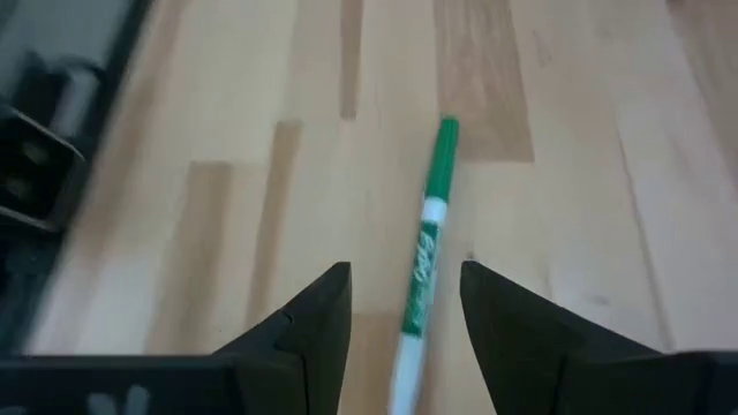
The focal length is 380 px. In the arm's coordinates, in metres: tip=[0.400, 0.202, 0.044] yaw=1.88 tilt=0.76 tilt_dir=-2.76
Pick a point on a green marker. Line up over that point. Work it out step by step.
Green marker: pixel (424, 268)
Spot straight below the gripper: (404, 303)
Error right in the picture: about 0.009 m
Error up in the picture: about 0.015 m
Picture right, in the arm's axes = (cos(yaw), sin(yaw)) = (cos(1.88), sin(1.88)) = (-0.304, 0.953)
Picture up, in the arm's axes = (-sin(yaw), cos(yaw)) = (-0.953, -0.304)
Move = error right * picture right + error up * picture up = 0.009 * (-0.304, 0.953) + 0.015 * (-0.953, -0.304) = (-0.017, 0.004) m
Goal = tip + move = (0.400, 0.202) + (-0.017, 0.004) = (0.383, 0.206) m
Distance to move = sqrt((-0.017)^2 + 0.004^2) = 0.017 m
Lined up to begin with (within 0.02 m)? 0.017 < 0.02, so yes
